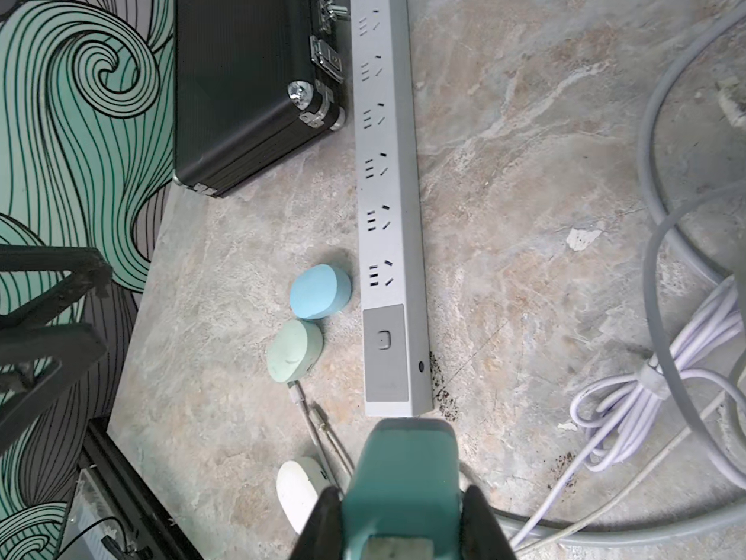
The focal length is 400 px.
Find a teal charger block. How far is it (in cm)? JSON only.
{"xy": [402, 498], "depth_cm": 7.6}
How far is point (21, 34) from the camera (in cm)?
45.5
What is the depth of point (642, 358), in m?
0.233
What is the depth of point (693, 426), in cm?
21.1
